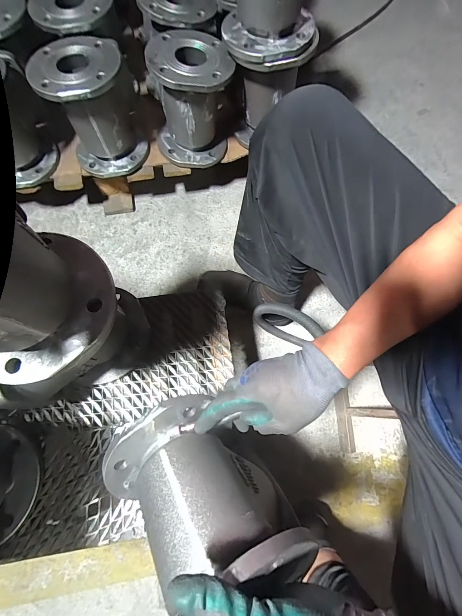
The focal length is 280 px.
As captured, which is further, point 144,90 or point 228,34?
point 144,90

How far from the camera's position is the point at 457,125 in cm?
99.7

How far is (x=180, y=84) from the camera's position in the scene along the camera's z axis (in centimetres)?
54.5

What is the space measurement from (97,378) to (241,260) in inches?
14.64

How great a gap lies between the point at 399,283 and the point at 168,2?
757 mm

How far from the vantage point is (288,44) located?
530 millimetres

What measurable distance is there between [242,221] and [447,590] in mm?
559

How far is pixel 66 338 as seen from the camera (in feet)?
1.030

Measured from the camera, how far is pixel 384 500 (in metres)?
0.664

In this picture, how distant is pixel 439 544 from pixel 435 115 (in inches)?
50.53

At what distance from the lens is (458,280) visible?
0.289 meters

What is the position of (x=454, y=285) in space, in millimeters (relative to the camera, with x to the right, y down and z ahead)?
(230, -24, 291)

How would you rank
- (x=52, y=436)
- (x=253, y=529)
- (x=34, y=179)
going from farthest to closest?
(x=34, y=179)
(x=52, y=436)
(x=253, y=529)

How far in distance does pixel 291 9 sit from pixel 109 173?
0.494 m

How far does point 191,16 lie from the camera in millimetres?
604

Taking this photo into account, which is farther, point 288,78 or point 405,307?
point 288,78

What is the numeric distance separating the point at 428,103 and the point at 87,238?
1275 millimetres

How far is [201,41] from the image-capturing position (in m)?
0.575

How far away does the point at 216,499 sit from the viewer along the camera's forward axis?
0.953 ft

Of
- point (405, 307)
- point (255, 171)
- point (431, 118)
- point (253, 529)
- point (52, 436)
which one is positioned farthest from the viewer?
point (431, 118)

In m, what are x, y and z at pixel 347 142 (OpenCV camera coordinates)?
(0.150, -0.214, 0.364)

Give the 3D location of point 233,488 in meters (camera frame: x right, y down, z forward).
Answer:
(0.002, 0.197, 0.308)
